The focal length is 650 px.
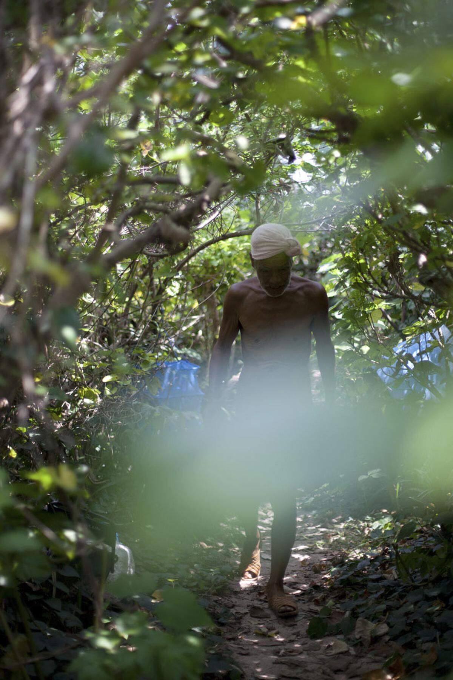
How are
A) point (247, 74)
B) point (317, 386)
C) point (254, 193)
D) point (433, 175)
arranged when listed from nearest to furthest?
point (433, 175) → point (247, 74) → point (254, 193) → point (317, 386)

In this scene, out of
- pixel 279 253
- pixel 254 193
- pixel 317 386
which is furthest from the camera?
pixel 317 386

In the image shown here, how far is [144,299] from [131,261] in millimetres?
977

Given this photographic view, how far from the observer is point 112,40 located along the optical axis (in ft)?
5.07

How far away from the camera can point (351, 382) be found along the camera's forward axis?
5445 millimetres

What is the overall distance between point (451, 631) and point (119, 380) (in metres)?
2.32

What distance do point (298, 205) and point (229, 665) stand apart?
11.9ft

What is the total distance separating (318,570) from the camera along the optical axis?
4.11 metres

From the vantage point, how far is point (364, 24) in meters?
1.75

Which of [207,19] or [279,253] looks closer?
[207,19]

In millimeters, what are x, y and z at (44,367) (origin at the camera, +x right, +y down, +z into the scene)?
(-891, 136, 3158)

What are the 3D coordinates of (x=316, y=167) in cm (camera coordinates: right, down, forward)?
(58, -110, 412)

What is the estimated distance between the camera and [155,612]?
5.34ft

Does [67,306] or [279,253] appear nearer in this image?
[67,306]

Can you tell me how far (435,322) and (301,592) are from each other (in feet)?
5.81

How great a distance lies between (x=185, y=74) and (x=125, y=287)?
2.66m

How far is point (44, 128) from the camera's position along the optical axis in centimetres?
189

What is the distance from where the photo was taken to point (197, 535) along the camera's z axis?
15.3ft

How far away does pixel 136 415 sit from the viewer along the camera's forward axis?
4324 mm

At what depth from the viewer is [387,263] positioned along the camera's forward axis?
3602 millimetres

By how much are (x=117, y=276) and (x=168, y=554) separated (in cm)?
182

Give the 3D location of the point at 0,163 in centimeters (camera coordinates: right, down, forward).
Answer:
(-41, -32, 116)

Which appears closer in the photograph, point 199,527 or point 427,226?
point 427,226
